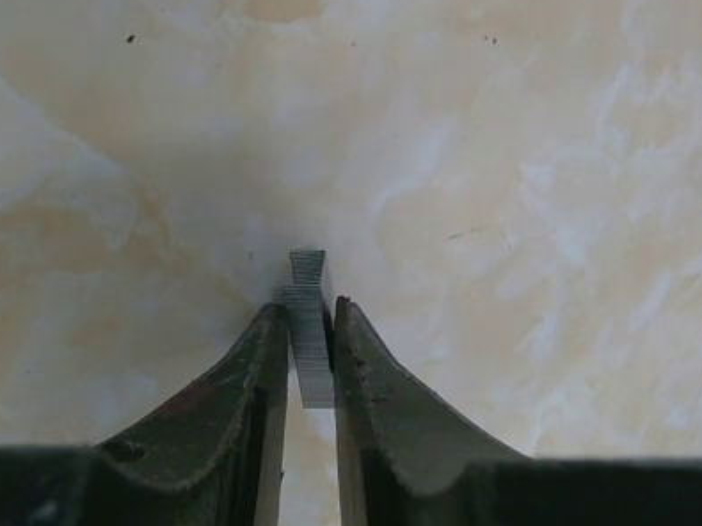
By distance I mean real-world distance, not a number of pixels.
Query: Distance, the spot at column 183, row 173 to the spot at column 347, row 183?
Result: 38 millimetres
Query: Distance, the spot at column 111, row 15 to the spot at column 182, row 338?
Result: 64 millimetres
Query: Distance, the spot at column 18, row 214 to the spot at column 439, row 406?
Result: 74 millimetres
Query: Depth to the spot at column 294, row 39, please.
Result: 127 millimetres
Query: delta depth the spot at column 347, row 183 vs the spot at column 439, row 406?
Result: 56 millimetres
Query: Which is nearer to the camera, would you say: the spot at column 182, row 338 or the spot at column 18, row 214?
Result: The spot at column 18, row 214
